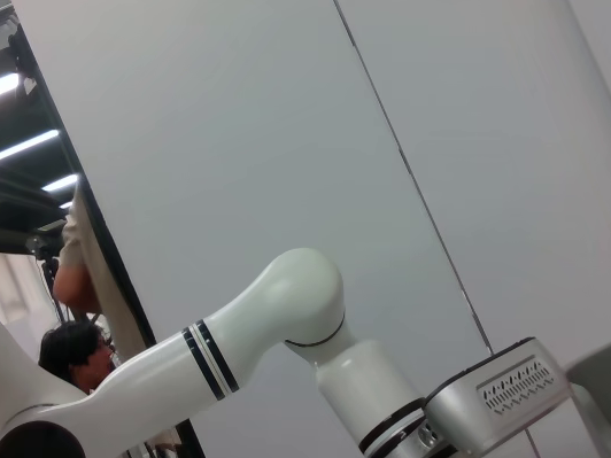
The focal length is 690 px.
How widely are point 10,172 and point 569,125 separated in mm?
4423

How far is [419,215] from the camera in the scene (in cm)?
93.2

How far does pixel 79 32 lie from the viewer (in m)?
0.992

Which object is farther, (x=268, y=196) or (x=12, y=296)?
(x=12, y=296)

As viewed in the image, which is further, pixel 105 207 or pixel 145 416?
pixel 105 207

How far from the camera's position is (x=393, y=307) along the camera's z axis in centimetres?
93.9

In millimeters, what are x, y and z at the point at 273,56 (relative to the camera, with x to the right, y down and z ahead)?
(-43, -236, 955)

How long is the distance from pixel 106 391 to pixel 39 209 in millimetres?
4897

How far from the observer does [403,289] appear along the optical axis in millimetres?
937

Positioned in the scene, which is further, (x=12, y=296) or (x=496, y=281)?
(x=12, y=296)

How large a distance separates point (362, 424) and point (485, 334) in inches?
17.35

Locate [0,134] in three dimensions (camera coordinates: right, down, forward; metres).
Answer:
(-1.870, -0.578, 4.261)

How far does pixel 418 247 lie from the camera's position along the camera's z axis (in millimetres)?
933

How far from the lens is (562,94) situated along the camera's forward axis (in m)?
0.906

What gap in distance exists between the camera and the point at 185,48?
0.972 m

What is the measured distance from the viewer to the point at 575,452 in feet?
2.991

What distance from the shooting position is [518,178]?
91.5cm

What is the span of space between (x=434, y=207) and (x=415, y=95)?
150mm

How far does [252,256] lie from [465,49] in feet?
1.298

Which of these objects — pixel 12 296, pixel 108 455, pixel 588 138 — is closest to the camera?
pixel 108 455

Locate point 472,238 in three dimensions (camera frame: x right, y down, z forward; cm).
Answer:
(22.0, 1.2, 92.4)

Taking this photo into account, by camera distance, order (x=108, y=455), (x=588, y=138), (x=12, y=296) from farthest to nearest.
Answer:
(x=12, y=296) > (x=588, y=138) > (x=108, y=455)

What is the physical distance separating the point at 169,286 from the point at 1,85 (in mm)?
3058
